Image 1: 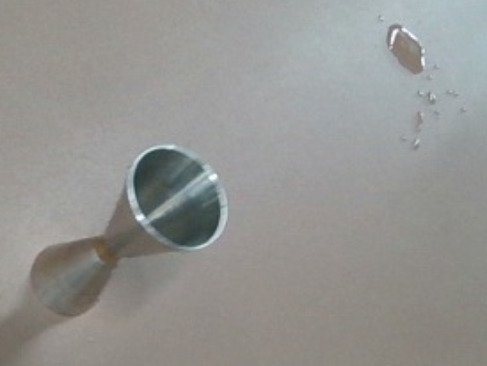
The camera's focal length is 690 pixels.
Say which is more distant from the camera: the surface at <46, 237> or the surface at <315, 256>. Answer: The surface at <315, 256> sits farther back.
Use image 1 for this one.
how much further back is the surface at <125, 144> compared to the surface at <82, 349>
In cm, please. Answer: It's 7.7 cm farther away.
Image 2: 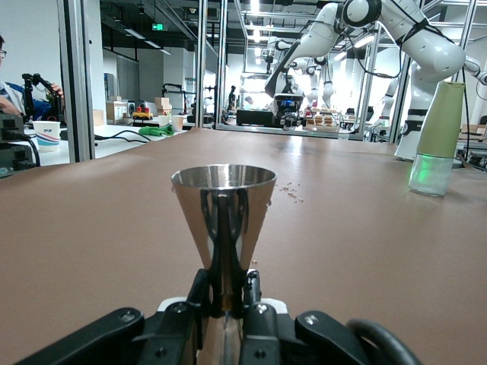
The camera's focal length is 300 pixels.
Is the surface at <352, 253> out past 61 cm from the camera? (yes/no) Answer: no
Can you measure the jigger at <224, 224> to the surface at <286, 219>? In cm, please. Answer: The distance is about 33.3 cm.
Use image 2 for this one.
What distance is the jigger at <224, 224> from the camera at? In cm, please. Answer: Depth: 11.7 cm.
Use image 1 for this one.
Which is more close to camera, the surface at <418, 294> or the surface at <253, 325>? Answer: Looks like the surface at <253, 325>.
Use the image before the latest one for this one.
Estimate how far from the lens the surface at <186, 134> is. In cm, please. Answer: Looks like 47.8 cm.
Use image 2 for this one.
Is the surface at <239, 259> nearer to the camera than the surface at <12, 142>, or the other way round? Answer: The surface at <239, 259>.
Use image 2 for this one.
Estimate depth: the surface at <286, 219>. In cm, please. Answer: I'd estimate 44.2 cm.
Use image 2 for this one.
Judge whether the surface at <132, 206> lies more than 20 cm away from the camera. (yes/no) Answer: yes
